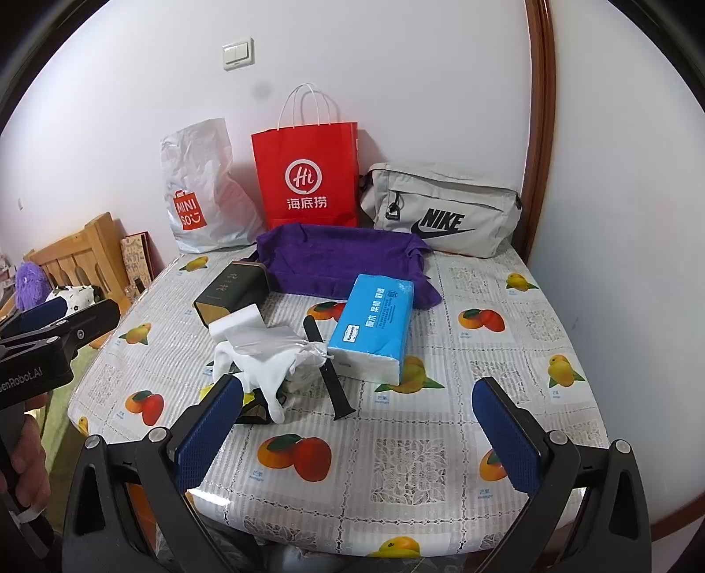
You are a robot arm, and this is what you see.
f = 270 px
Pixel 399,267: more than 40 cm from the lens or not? Yes
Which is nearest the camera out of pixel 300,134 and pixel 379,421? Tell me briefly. Pixel 379,421 is closer.
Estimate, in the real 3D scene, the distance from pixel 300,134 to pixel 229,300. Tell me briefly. That's roughly 38.7 cm.
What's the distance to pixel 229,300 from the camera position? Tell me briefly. I'd say 37.3 cm.
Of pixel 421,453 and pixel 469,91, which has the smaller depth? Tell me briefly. Pixel 421,453 is nearer.
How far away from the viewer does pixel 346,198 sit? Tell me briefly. 59.1 cm.
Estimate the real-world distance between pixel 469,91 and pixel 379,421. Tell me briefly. They're about 75.2 cm apart.
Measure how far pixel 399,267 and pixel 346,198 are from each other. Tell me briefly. The distance is about 20.8 cm.
